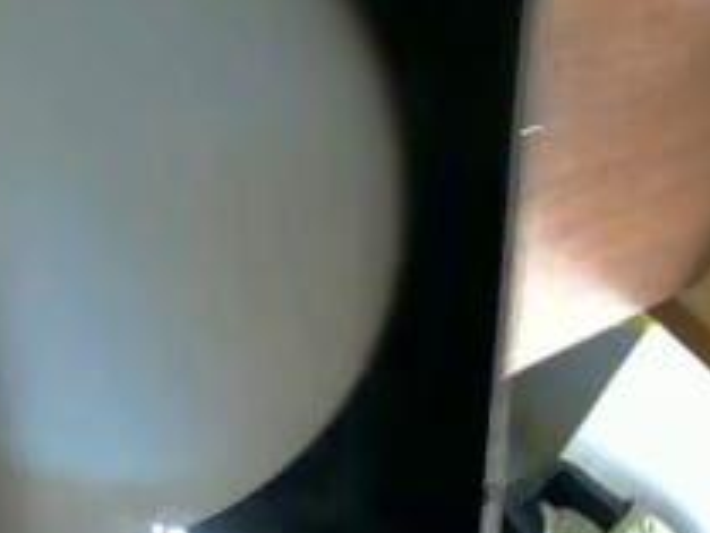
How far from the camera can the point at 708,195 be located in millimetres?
767

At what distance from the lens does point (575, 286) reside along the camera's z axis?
0.708 metres

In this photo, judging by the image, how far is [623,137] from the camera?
600 millimetres

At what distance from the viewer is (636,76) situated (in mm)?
560

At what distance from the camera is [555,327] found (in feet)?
2.429

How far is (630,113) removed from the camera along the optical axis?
58.3cm

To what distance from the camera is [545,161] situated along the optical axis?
0.552 metres

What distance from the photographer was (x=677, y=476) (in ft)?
7.658

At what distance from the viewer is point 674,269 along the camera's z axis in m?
0.840
